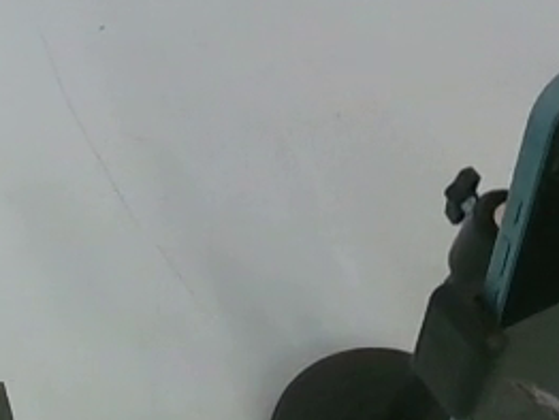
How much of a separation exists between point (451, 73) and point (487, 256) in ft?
1.31

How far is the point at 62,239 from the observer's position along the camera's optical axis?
1.496 ft

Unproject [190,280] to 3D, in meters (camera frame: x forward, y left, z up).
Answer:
(0.449, 0.048, -0.038)

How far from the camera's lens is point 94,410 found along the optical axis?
39.0 centimetres

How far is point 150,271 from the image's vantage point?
0.45 metres

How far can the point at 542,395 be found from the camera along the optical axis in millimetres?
132

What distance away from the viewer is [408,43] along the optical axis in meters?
0.61

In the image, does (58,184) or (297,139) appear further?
(297,139)

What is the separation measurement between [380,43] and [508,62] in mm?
94

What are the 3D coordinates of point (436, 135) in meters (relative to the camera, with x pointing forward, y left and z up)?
(0.551, -0.101, 0.047)

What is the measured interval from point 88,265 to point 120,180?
0.07 m

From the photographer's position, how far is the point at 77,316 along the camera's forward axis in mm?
424

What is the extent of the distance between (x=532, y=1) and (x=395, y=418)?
423 millimetres

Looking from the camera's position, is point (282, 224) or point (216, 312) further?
point (282, 224)

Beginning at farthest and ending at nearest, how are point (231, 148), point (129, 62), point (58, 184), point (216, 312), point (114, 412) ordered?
point (129, 62) → point (231, 148) → point (58, 184) → point (216, 312) → point (114, 412)

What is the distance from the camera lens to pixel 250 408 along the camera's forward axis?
15.78 inches

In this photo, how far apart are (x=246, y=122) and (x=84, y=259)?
0.481 ft

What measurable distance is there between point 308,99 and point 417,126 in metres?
0.07

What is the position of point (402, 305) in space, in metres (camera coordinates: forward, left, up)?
(0.455, -0.067, -0.053)

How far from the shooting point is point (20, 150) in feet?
1.63

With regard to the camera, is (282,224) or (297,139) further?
(297,139)

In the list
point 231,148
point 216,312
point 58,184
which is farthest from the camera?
point 231,148

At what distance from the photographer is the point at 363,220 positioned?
49.3 centimetres
